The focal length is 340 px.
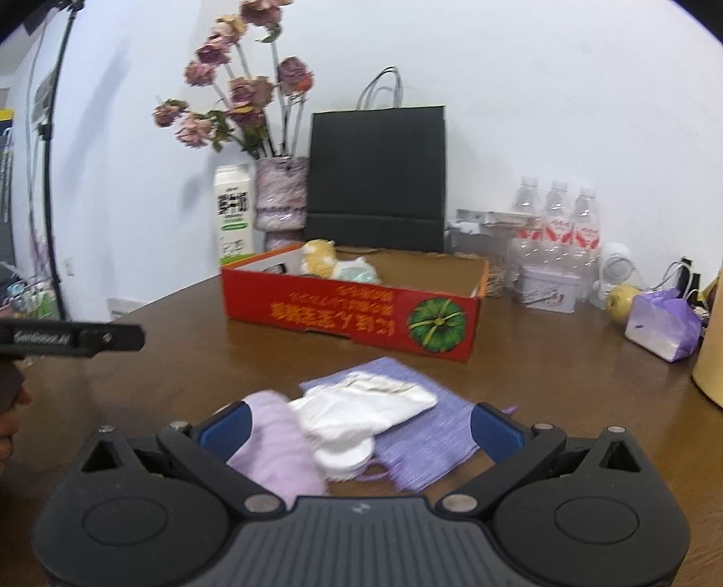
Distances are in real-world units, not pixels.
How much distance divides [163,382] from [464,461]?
0.270m

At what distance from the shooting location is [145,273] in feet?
3.034

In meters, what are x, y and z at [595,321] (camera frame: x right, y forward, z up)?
(0.378, 0.451, 0.006)

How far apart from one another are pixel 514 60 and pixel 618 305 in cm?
50.6

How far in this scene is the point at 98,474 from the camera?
0.051 m

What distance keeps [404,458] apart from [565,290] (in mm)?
438

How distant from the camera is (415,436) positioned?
0.705 feet

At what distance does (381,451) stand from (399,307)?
164 millimetres

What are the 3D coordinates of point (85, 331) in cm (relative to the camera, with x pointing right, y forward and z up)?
(-15.6, 14.1, -0.3)

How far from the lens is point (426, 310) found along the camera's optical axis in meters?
0.323

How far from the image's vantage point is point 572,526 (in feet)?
0.140

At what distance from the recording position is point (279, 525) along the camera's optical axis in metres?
0.049

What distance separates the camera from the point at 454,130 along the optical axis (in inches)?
21.90

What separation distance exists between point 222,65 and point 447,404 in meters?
0.917

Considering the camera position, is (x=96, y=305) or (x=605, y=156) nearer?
(x=605, y=156)

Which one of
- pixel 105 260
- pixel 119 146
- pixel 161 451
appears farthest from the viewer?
pixel 105 260

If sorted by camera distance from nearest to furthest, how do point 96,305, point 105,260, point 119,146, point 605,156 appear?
point 605,156, point 119,146, point 105,260, point 96,305

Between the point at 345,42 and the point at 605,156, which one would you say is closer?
the point at 605,156

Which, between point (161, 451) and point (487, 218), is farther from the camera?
point (487, 218)

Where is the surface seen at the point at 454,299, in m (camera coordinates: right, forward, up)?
(0.086, 0.308, 0.025)

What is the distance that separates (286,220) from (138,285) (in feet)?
2.366

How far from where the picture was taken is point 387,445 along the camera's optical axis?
8.15 inches

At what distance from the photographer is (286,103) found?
48.6cm
